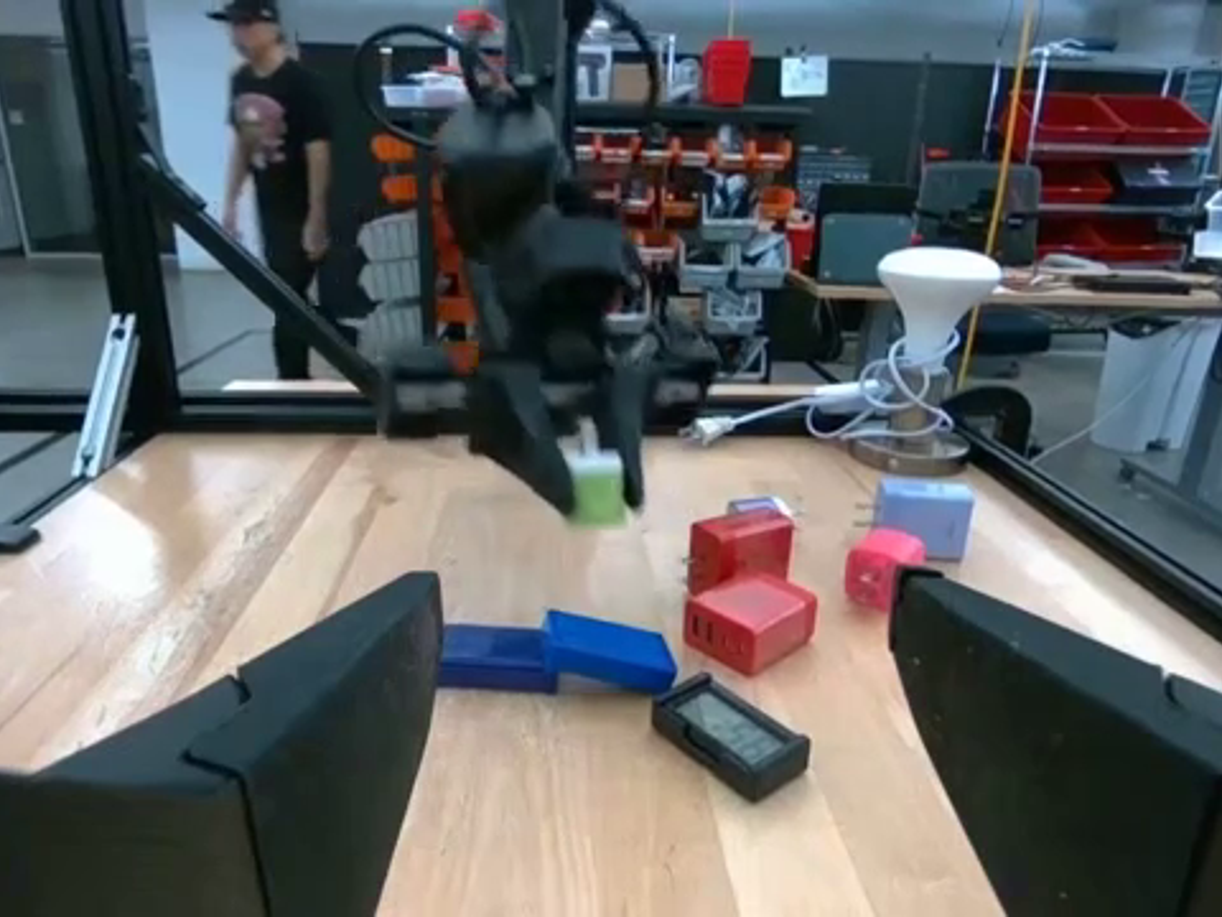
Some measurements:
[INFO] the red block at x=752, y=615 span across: 67 millimetres
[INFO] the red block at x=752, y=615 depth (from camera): 414 millimetres
